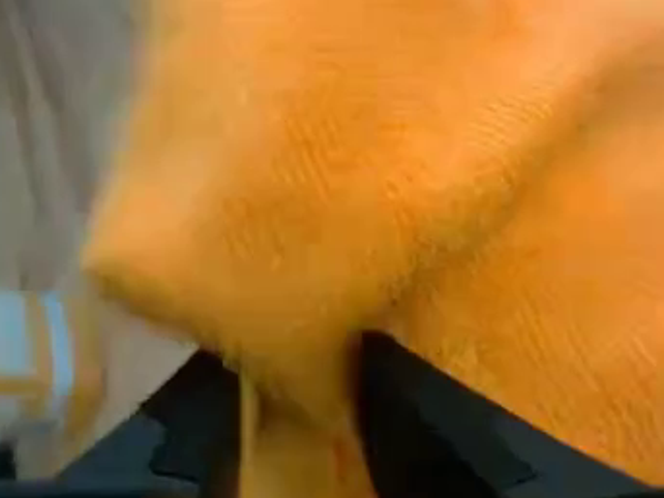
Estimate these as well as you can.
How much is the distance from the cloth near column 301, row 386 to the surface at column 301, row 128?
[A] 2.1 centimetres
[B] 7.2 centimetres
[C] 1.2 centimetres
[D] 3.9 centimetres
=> [D]
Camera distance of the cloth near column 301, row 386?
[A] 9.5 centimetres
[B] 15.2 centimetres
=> [A]
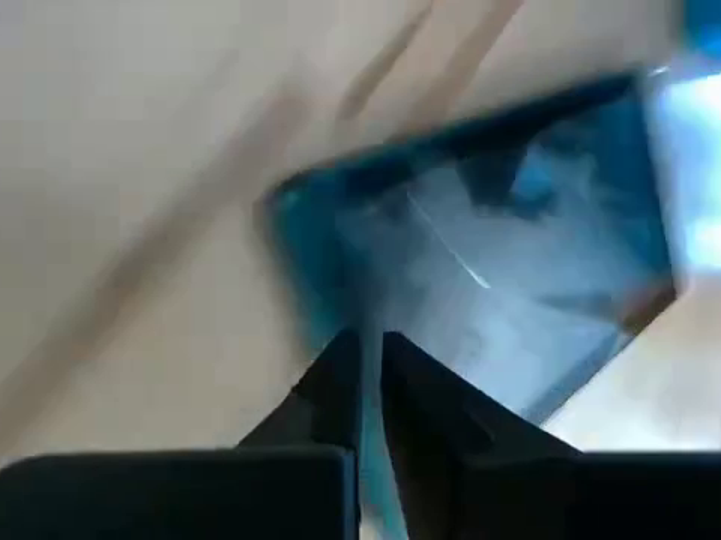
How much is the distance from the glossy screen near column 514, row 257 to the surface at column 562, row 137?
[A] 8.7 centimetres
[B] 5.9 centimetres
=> [B]
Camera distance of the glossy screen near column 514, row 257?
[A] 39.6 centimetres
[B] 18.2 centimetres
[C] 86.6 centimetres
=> [B]
